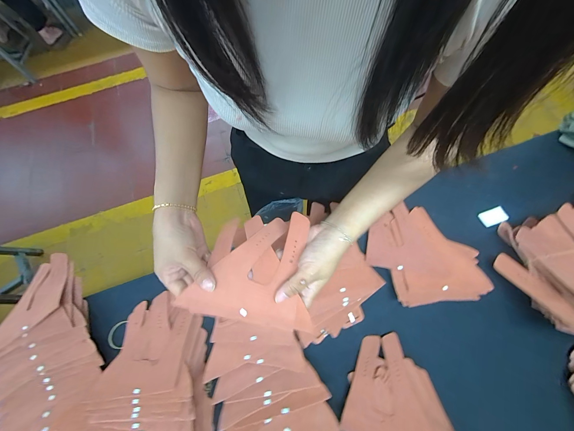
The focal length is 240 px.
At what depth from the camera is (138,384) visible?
38.7 cm

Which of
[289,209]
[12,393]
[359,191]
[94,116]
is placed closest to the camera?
[359,191]

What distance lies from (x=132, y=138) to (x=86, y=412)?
167.0cm

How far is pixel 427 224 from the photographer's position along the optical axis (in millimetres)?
509

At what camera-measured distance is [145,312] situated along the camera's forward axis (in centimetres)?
46.8

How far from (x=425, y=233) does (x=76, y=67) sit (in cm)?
244.7

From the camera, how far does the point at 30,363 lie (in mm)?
415

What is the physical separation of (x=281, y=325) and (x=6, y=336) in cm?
51.0

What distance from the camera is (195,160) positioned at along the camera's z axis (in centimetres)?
35.4

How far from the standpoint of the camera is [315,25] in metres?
0.181

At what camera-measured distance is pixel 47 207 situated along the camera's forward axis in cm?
141.3

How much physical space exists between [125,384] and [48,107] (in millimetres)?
2160

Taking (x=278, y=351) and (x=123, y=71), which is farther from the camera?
(x=123, y=71)

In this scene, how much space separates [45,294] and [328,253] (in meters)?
0.563

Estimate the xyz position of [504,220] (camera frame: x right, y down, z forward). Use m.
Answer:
(0.459, 0.010, 0.513)

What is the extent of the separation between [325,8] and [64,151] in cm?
201.8

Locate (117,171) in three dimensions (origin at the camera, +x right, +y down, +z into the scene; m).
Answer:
(-1.064, -0.277, 1.531)

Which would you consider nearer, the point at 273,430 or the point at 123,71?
the point at 273,430

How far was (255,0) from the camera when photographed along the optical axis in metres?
0.170

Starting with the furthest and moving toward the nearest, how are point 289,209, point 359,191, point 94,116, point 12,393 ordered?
point 94,116, point 289,209, point 12,393, point 359,191

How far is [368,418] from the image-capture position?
0.382 meters

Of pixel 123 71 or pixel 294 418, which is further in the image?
pixel 123 71

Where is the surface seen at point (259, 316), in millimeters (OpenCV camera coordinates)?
(-34, 126, 301)
